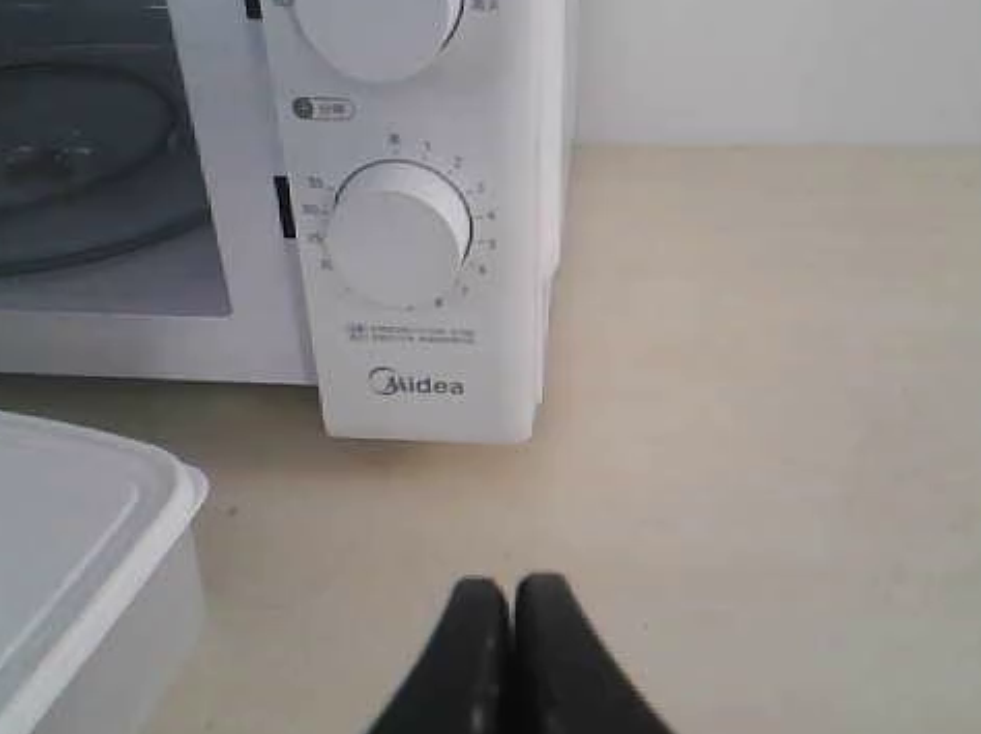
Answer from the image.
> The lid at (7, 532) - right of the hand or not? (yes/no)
No
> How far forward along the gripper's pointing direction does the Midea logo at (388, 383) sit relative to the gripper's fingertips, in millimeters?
259 millimeters
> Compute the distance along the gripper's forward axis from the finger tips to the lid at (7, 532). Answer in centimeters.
16 centimeters
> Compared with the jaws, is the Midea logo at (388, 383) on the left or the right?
Left
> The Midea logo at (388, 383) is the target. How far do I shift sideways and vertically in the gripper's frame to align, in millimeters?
Left: 43 millimeters, down: 65 millimeters
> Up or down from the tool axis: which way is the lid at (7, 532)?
Down
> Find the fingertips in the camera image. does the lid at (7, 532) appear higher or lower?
Higher
